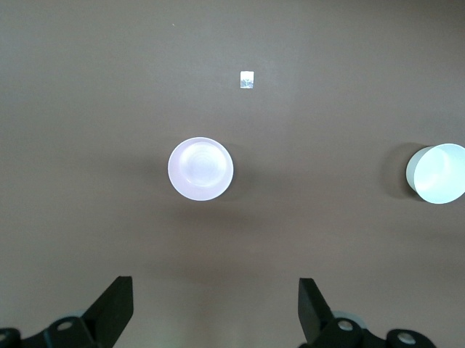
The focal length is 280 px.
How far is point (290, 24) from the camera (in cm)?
49.9
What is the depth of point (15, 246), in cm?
58.4
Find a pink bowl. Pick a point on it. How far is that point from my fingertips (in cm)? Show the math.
Where the fingertips would meet: pixel (217, 283), depth ≈ 16.4 cm
Pink bowl: pixel (200, 167), depth ≈ 55.1 cm
Forward = object depth − fingertip depth = 55.1 − 16.4 = 38.7 cm
Right of the fingertips ≈ -5.6 cm
Down from the fingertips ≈ -8.0 cm
Total distance = √(forward² + right² + down²) = √(38.7² + (-5.6)² + (-8.0)²) = 39.9 cm
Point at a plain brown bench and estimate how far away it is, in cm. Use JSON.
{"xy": [87, 109], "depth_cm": 52.3}
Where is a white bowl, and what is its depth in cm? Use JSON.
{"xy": [436, 174], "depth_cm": 57.9}
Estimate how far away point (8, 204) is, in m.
0.561
